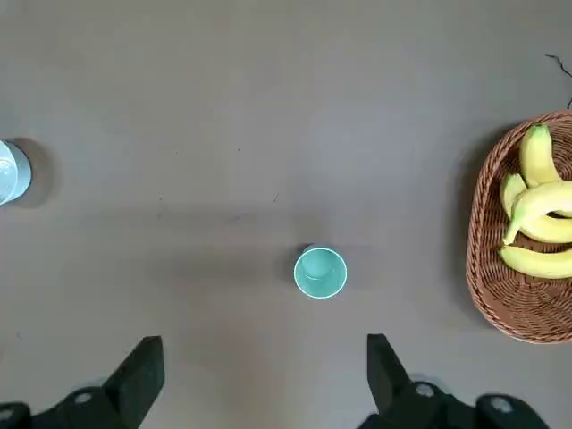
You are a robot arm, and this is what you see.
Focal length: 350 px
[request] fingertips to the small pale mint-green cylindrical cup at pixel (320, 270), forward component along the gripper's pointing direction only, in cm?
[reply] 40.9 cm
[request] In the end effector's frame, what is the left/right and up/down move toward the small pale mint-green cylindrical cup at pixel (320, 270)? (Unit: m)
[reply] 0.062 m to the right, 0.083 m down
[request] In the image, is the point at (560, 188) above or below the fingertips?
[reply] above
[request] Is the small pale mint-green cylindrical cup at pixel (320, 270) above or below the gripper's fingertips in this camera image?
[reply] above
